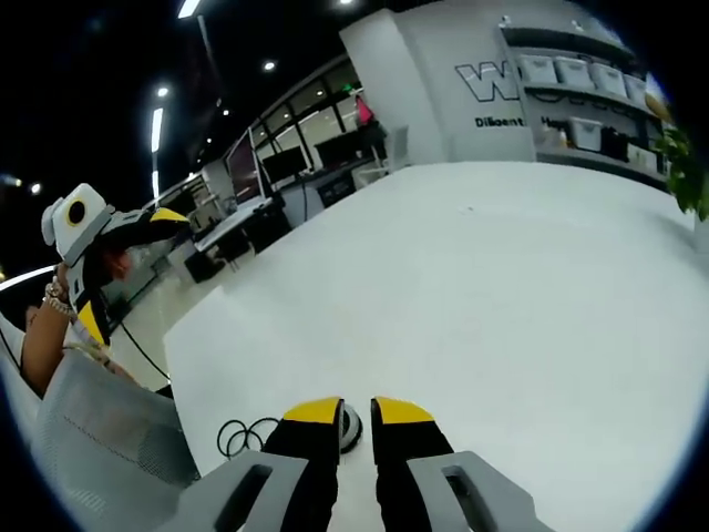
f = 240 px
Find the distance between the surface at [450, 218] and the surface at [279, 325]. Reply in plain English.
Close to 13.8 inches.
depth of the surface at [450, 218]
Reply in plain English.
I'd say 16.2 inches.
How far off is the surface at [411, 149] from whoever took this picture? Reply in plain English.
Its depth is about 76.1 inches.
Roughly how far is the surface at [288, 136] from the surface at [287, 365] in the actual scene? Reply in plain English.
Just about 177.0 inches.
